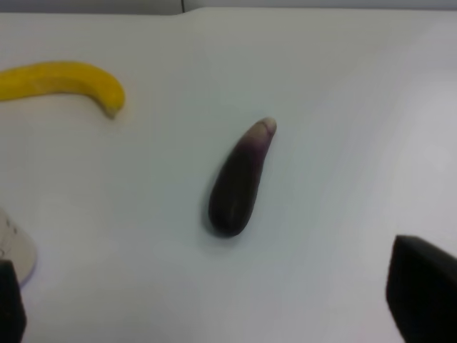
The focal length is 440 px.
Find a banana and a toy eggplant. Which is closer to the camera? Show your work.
Banana: at (64, 81), depth ≈ 50.8 cm
Toy eggplant: at (238, 181), depth ≈ 41.0 cm
Depths: 41.0 < 50.8
Closer to the camera: toy eggplant
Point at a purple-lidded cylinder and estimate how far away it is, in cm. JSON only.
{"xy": [14, 249], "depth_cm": 35.3}
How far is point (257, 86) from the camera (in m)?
0.526
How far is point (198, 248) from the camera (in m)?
0.404
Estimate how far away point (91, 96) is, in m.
0.516
